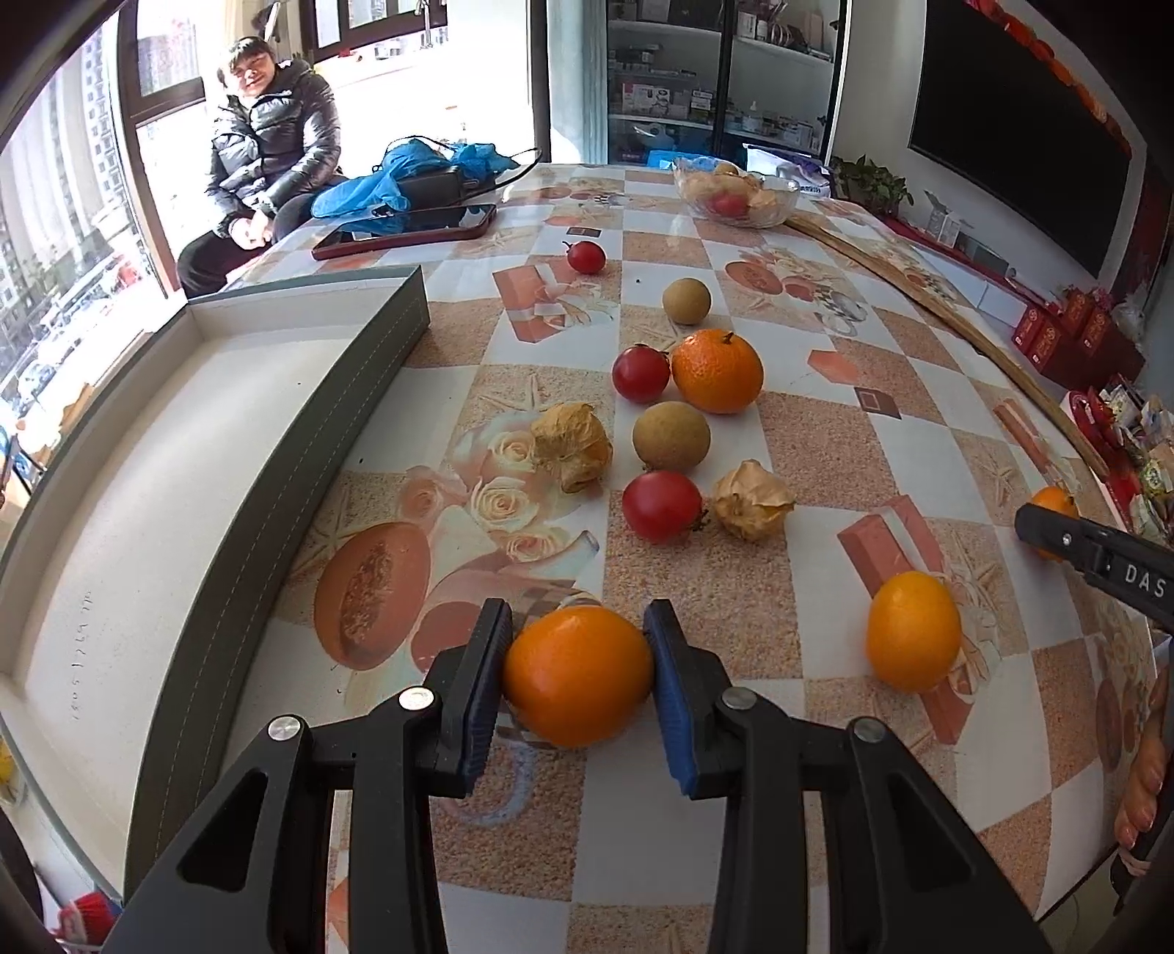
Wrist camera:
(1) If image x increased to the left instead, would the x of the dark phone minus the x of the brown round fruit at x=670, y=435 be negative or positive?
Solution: positive
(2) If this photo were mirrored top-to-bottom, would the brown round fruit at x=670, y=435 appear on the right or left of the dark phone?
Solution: right
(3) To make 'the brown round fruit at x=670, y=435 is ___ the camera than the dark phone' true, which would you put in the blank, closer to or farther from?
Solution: closer to
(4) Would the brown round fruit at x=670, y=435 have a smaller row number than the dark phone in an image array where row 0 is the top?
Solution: no
